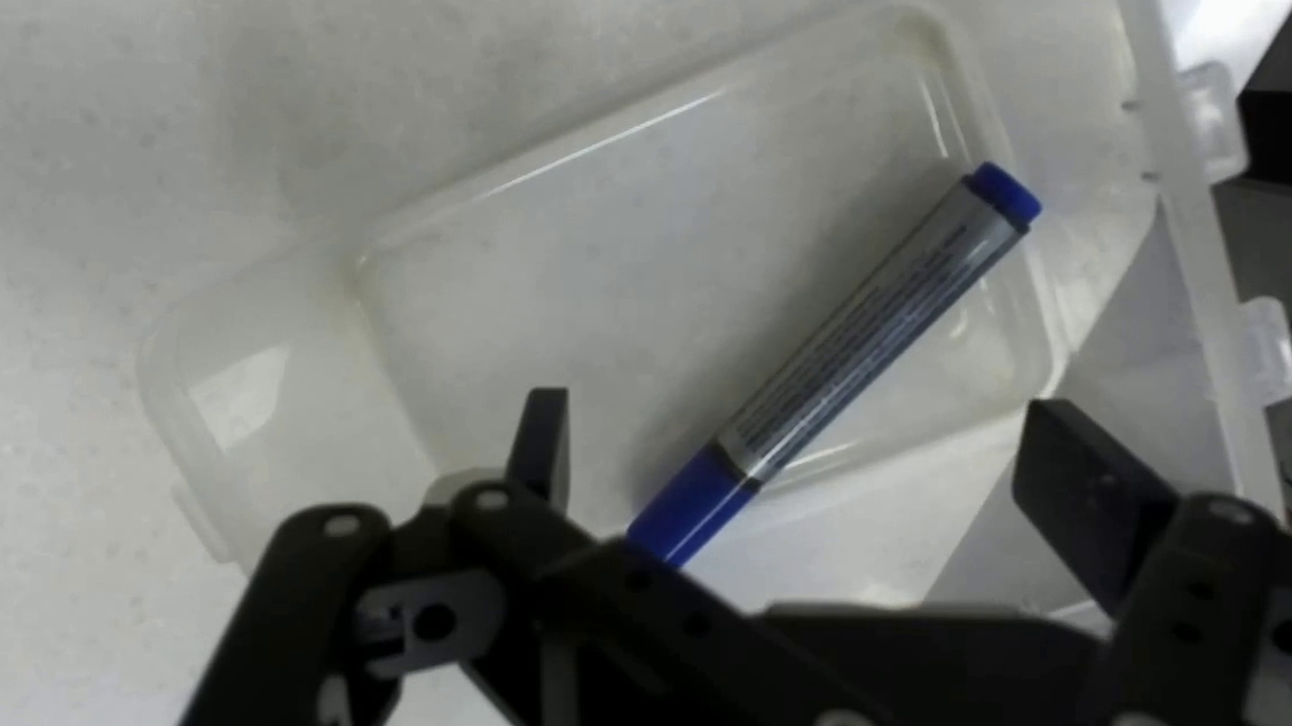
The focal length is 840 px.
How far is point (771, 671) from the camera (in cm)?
7.6
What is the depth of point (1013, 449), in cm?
22.0
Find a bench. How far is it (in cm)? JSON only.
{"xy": [54, 291], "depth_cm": 22.5}
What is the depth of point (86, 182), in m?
0.215
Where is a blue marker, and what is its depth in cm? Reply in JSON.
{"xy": [860, 344], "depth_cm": 19.7}
